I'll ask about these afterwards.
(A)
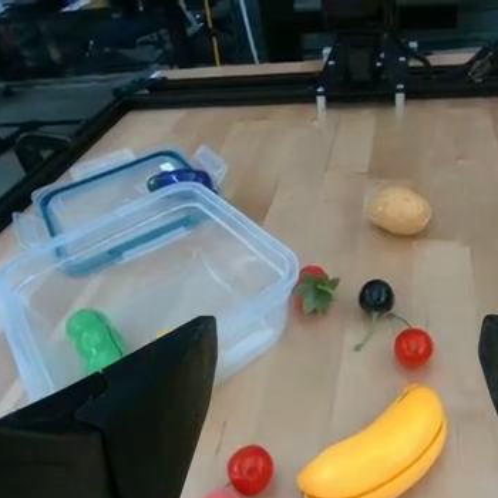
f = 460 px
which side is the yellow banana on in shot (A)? right
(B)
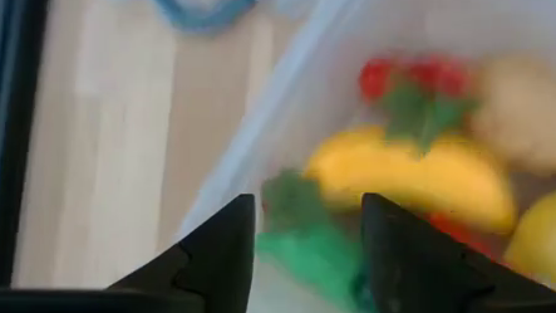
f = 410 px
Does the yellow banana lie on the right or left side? right
